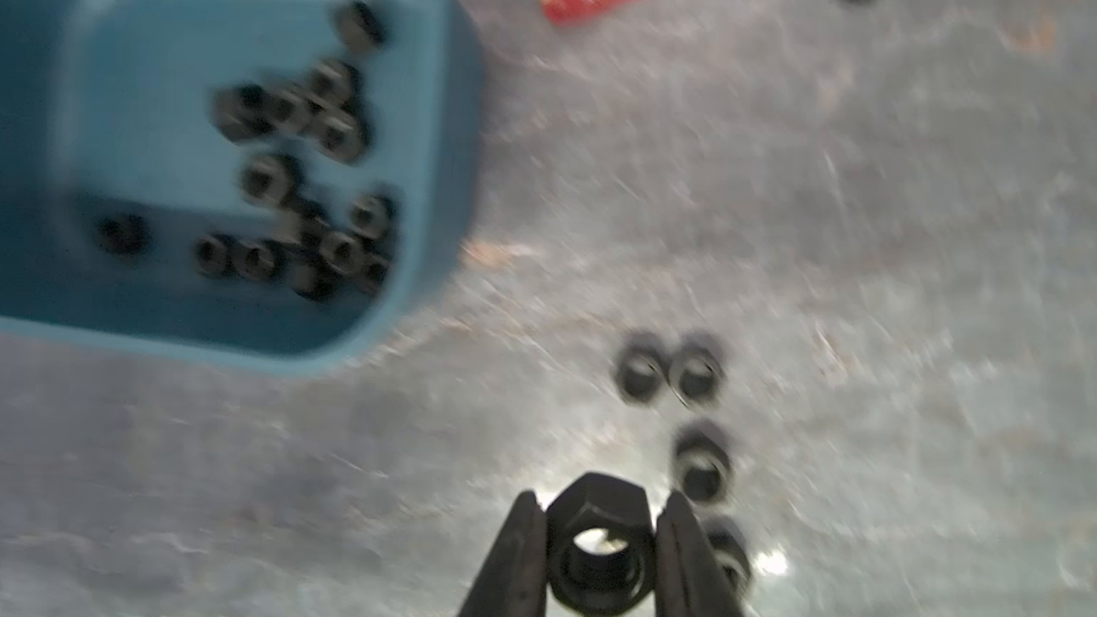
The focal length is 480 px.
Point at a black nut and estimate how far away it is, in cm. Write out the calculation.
Location: (602, 557)
Opposite edges: (549, 549), (653, 545)
Apparent size = √((653 − 549)² + (549 − 545)²) = 104 px
Real size ≈ 1.8 cm
Depth = focal length × real size ÷ apparent size = 480 × 1.8 ÷ 104 = 8.3 cm
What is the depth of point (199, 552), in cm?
23.4
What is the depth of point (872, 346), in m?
0.194
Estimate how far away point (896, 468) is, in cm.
19.2
